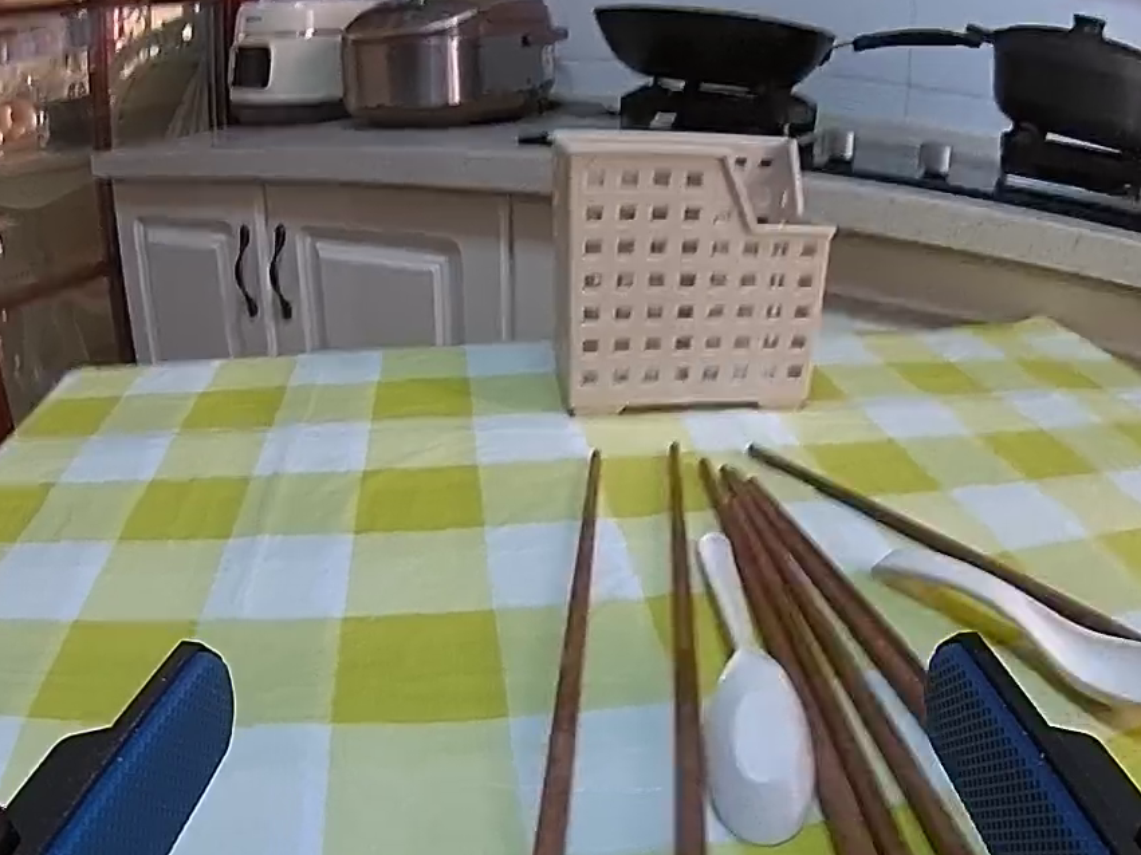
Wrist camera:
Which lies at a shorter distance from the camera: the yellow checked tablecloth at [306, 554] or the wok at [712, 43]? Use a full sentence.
Depth-wise, of the yellow checked tablecloth at [306, 554] and the wok at [712, 43], the nearer is the yellow checked tablecloth.
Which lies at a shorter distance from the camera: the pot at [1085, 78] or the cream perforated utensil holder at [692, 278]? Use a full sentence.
Depth-wise, of the pot at [1085, 78] and the cream perforated utensil holder at [692, 278], the nearer is the cream perforated utensil holder.
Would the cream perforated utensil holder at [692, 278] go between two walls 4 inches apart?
no
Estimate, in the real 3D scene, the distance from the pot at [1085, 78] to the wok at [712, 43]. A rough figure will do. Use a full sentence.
The segment joining the pot at [1085, 78] and the wok at [712, 43] has a length of 43 centimetres.
